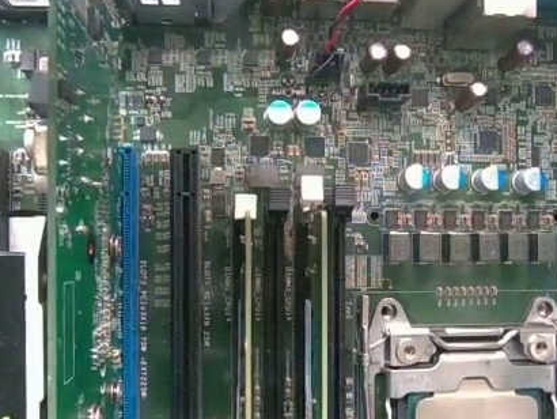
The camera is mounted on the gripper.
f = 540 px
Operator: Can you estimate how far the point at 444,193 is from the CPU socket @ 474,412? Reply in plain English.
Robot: I'd say 2.9 in.
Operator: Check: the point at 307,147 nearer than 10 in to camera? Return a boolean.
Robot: True
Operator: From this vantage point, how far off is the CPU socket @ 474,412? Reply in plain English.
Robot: Around 6.9 in.
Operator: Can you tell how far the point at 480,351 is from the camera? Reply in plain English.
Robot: Its depth is about 7.0 in.
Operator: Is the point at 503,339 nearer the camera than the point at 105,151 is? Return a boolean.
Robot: False
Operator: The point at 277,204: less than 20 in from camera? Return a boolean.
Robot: True
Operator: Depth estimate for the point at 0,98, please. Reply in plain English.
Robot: Around 6.9 in.
